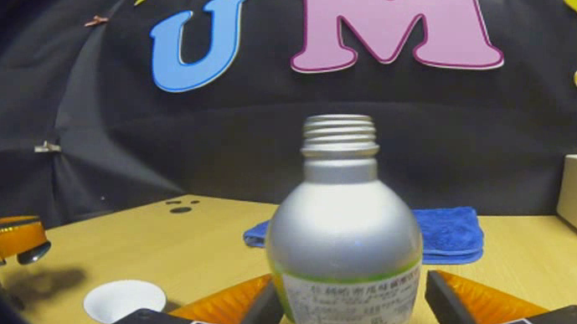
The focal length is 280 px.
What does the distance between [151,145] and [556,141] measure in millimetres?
846

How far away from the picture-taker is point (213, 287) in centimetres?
26.3

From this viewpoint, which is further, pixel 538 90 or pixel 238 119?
pixel 238 119

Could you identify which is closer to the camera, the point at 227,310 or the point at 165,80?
the point at 227,310

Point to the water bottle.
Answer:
[345, 264]

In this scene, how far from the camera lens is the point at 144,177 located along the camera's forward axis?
0.61 metres

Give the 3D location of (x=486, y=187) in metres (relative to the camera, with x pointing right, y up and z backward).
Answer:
(0.351, -0.049, -0.381)

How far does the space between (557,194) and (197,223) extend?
2.374 feet

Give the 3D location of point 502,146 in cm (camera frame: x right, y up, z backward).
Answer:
(35.9, 3.7, -34.6)

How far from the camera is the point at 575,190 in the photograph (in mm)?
246

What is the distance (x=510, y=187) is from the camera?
357 millimetres

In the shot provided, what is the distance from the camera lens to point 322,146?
3.93 inches

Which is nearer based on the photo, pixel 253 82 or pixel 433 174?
pixel 433 174

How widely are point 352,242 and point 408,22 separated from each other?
1.423 feet

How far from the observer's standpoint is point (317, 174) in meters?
0.10

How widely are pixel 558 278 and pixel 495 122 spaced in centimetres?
30.4

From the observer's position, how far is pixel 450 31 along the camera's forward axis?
32.7 cm

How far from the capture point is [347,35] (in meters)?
0.41
